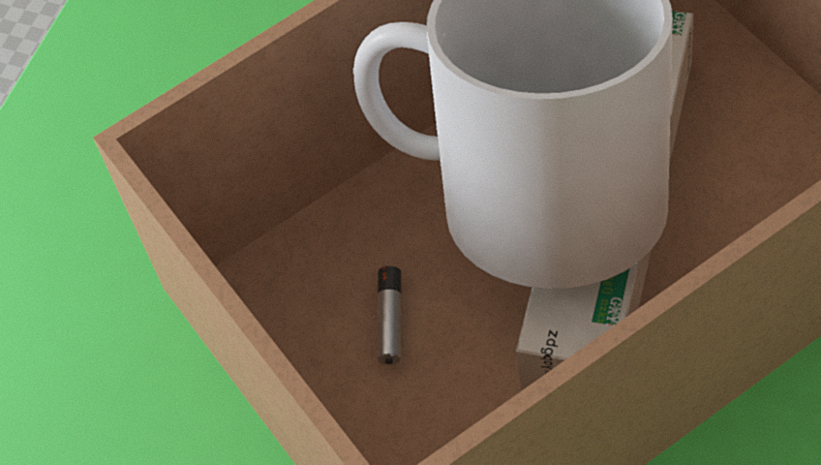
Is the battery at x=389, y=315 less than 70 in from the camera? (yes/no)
yes
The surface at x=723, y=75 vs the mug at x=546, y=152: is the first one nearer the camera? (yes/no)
no
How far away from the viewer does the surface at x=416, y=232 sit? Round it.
around 31 in
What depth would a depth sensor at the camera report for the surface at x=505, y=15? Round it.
around 27 in
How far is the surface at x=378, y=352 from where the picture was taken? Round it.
around 29 in
